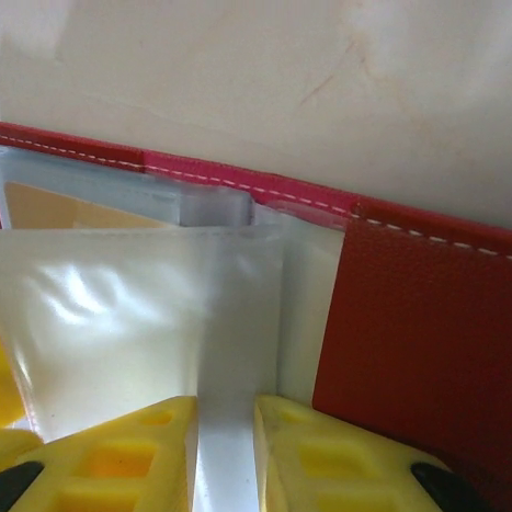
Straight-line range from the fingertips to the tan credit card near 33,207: 7 centimeters.
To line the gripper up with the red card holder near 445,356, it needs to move 3 centimeters to the right.
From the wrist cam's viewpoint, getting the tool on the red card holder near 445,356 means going up.
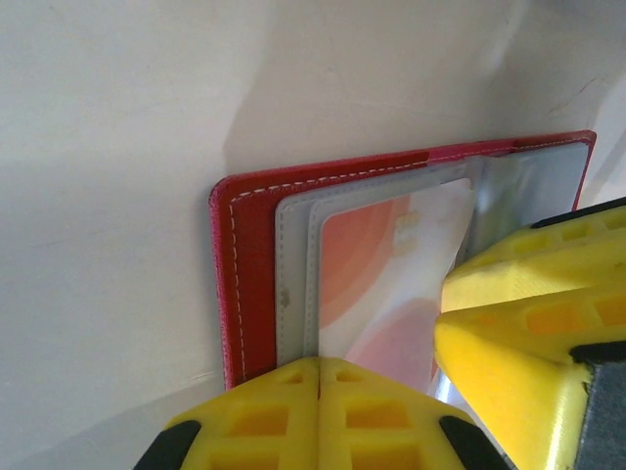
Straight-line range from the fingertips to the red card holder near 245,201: 5 centimeters.
